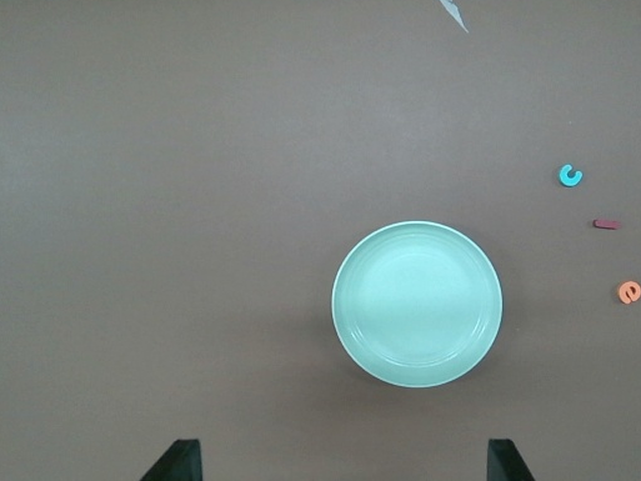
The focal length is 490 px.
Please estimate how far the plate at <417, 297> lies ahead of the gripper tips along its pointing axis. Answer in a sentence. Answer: The plate at <417, 297> lies ahead of the gripper tips, along the gripper axis, by 16 in.
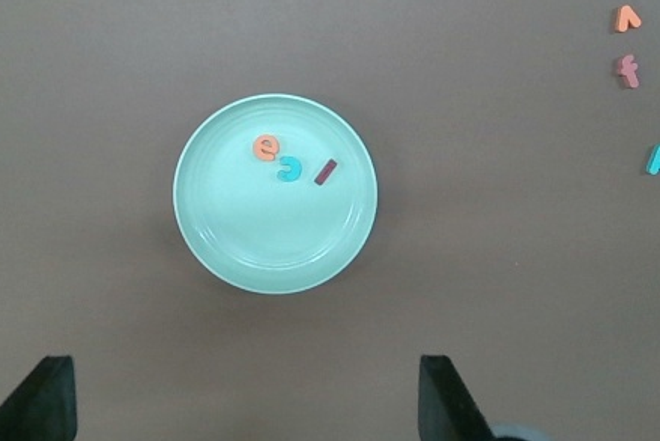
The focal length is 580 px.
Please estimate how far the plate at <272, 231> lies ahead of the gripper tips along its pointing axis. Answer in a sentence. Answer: The plate at <272, 231> lies ahead of the gripper tips, along the gripper axis, by 17 in.
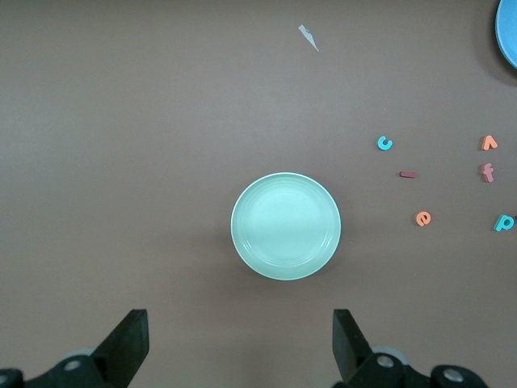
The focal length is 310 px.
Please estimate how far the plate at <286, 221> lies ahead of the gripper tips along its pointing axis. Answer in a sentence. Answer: The plate at <286, 221> lies ahead of the gripper tips, along the gripper axis, by 16 in.
